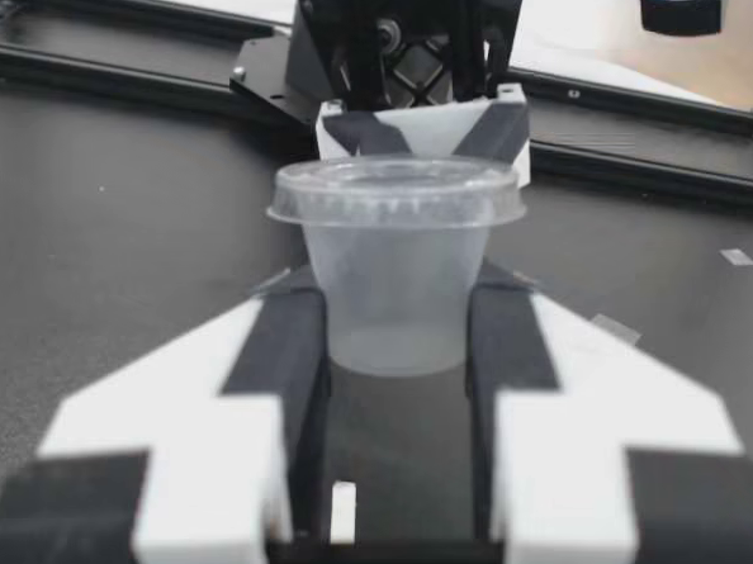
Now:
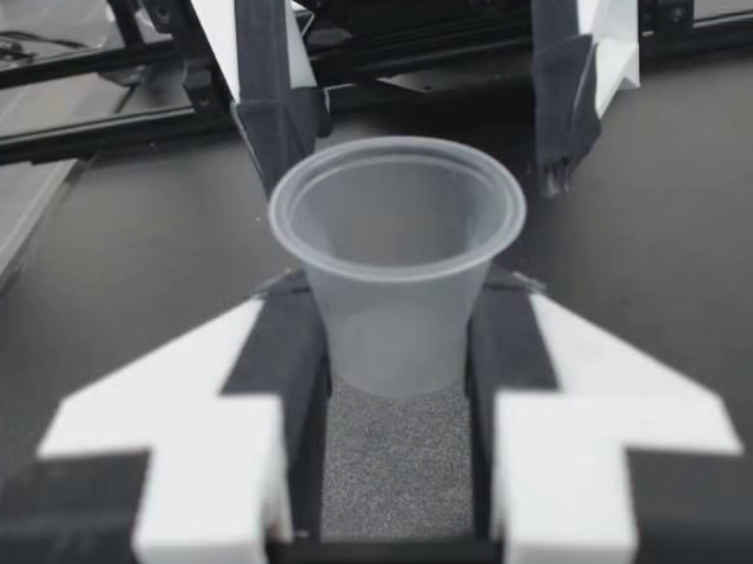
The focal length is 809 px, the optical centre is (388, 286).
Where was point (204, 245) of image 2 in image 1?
[39, 196]
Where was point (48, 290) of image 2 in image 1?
out of view
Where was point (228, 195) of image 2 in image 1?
[76, 156]
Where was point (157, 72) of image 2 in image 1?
[23, 12]
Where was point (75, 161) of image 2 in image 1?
out of view
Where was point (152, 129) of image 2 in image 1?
[7, 65]
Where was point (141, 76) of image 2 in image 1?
[5, 10]
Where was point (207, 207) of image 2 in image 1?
[50, 160]
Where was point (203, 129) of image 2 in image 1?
[64, 84]
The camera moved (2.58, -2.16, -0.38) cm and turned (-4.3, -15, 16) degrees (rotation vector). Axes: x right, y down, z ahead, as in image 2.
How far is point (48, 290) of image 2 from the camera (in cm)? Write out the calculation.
In image 1: out of view, so can't triangulate
Depth ≈ 48.6 cm
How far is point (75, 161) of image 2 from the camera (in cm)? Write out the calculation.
In image 1: out of view, so can't triangulate
Depth ≈ 63.3 cm
